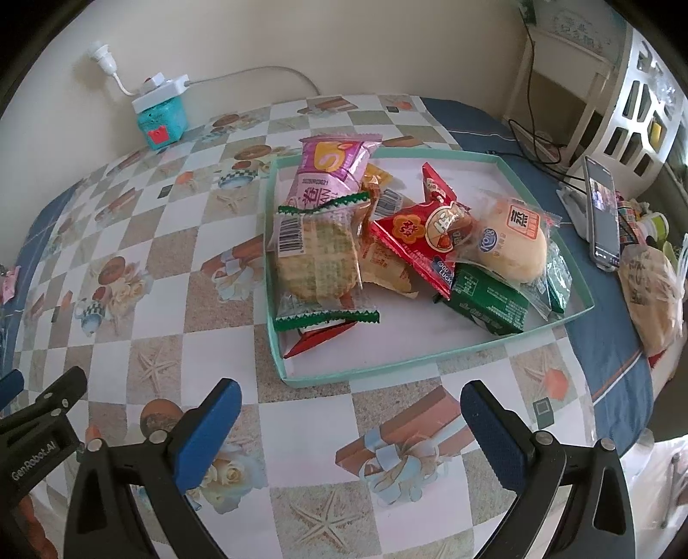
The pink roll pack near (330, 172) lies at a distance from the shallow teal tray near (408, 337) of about 131 mm.
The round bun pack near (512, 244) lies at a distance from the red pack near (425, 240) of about 61 mm.
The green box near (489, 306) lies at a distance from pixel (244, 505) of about 228 mm.
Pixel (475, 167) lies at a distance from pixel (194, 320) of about 369 mm.
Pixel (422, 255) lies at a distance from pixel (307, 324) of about 91 mm.
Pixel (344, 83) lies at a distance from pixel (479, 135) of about 278 mm.
